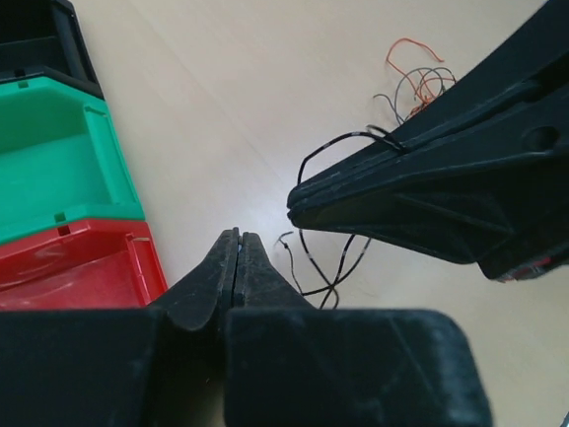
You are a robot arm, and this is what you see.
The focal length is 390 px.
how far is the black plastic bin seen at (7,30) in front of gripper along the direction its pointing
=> roughly 27.8 centimeters
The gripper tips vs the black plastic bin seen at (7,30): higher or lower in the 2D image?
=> lower
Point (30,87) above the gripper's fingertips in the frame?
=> yes
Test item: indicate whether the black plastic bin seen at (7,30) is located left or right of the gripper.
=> left
